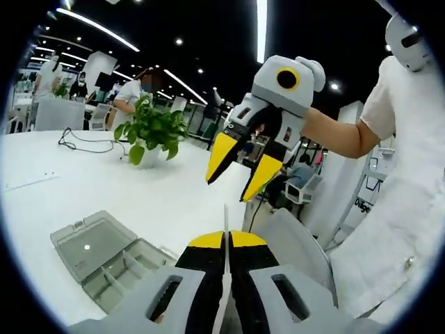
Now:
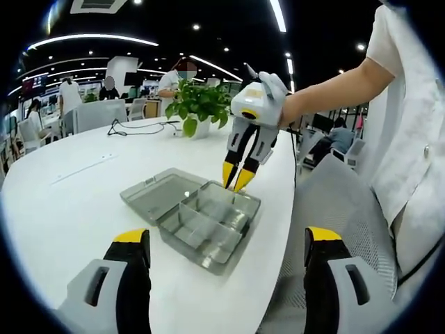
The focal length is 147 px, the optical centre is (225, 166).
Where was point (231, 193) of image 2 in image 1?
[159, 255]
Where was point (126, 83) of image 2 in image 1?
[97, 84]
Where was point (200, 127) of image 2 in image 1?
[147, 156]
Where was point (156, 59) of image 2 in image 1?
[132, 65]
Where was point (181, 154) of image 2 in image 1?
[121, 187]
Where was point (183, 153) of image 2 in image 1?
[123, 186]
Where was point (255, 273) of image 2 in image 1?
out of view
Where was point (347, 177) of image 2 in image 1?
[302, 243]
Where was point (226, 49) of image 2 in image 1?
[200, 71]
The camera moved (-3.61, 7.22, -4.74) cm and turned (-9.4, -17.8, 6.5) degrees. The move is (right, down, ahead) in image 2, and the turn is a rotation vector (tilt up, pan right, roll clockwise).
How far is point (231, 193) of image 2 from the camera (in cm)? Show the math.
In image 1: (159, 255)
Lens distortion: too large to triangulate
Depth ≈ 29.6 cm
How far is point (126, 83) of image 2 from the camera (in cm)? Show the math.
In image 1: (97, 84)
Lens distortion: too large to triangulate
Depth ≈ 250.3 cm
